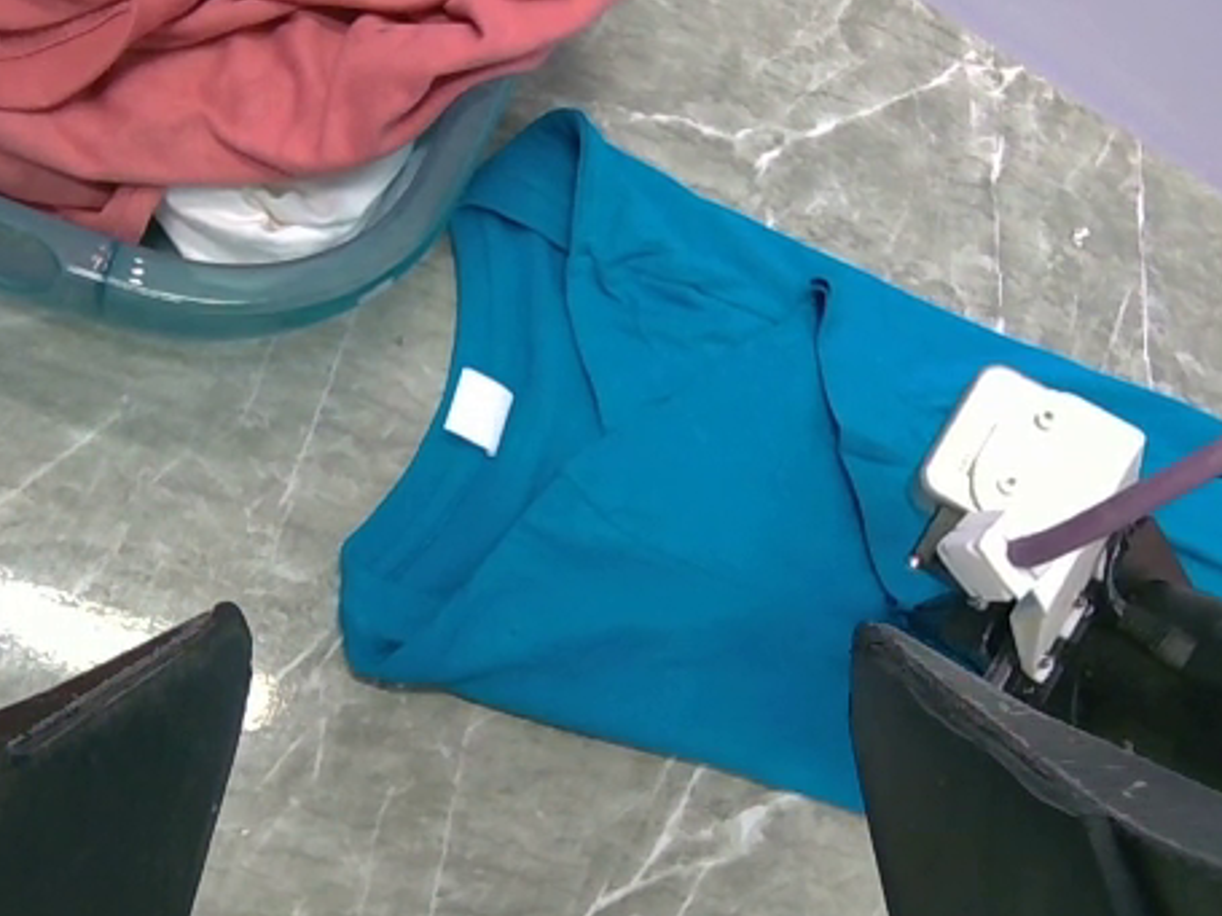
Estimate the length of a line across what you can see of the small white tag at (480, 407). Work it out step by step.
Real span ≈ 2.6 cm
Opposite edges: (469, 442), (490, 378)
Span in pixels = √((490 - 469)² + (442 - 378)²) = 67 px
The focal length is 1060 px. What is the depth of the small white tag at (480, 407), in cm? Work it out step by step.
Distance = focal length × real span / span in pixels = 1060 × 2.6 / 67 = 41.1 cm
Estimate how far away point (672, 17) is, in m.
0.48
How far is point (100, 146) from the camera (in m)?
0.32
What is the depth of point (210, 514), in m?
0.35
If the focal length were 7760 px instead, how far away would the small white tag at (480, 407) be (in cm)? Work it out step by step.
Distance = focal length × real span / span in pixels = 7760 × 2.6 / 67 = 301.1 cm
